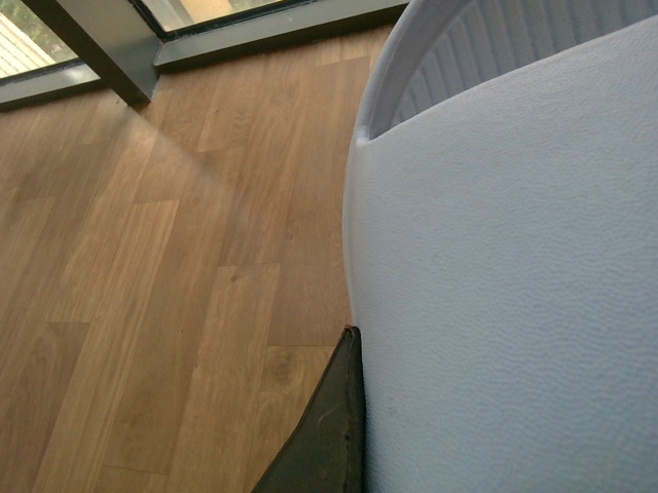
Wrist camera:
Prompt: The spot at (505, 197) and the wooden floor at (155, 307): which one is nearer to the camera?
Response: spot at (505, 197)

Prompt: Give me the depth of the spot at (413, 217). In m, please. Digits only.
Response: 0.072

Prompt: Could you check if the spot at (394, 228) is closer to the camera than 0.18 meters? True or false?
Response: True.

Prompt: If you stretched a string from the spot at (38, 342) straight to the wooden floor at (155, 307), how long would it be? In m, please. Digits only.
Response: 0.248

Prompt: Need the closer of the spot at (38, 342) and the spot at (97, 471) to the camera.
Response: spot at (97, 471)

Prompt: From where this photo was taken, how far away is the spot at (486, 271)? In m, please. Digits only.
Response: 0.062

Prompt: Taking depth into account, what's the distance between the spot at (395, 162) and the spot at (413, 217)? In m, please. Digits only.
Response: 0.013

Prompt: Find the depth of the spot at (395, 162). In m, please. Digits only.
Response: 0.078

